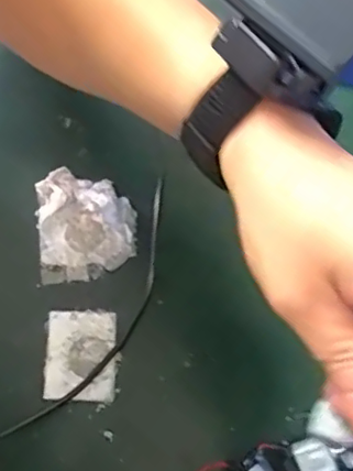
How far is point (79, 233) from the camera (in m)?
0.355
